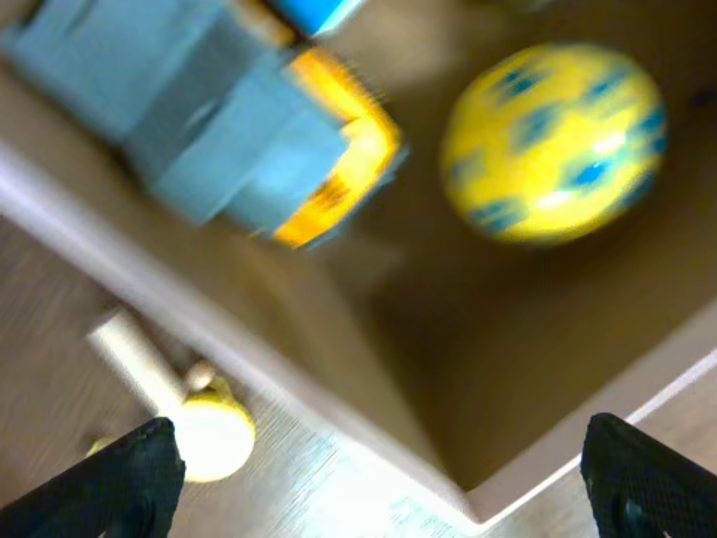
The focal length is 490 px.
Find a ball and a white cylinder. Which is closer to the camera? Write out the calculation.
Ball: at (553, 144), depth ≈ 14.3 cm
White cylinder: at (118, 338), depth ≈ 20.8 cm
Depths: 14.3 < 20.8
Answer: ball
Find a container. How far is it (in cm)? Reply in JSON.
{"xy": [436, 338], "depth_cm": 22.8}
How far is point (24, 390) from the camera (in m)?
0.233
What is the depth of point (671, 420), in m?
0.265
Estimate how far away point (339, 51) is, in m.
0.182
